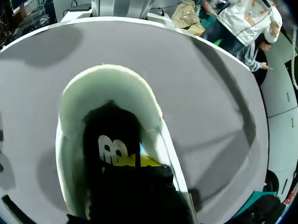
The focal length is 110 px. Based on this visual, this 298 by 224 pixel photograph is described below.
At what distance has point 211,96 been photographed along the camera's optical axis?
0.733 feet

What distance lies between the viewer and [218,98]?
9.16 inches

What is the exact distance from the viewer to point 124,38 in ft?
0.64

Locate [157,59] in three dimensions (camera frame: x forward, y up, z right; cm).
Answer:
(20.2, 10.1, 1.7)

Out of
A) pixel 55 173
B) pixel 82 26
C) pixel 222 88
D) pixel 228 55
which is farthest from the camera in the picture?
pixel 228 55

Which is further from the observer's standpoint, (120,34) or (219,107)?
(219,107)

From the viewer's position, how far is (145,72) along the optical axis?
0.18 metres

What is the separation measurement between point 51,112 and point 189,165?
23.1 centimetres

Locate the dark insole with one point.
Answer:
(109, 130)

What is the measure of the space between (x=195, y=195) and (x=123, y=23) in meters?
0.40

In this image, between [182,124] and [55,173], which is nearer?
[55,173]

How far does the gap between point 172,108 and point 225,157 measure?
0.17 metres

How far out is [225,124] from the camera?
21.9 centimetres

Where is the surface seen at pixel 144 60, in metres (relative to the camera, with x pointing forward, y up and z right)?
(0.192, 0.093, -0.007)

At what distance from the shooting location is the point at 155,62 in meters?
0.20

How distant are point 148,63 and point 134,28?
0.12 meters

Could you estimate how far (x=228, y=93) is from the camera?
0.848 ft

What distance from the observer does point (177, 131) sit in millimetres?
173
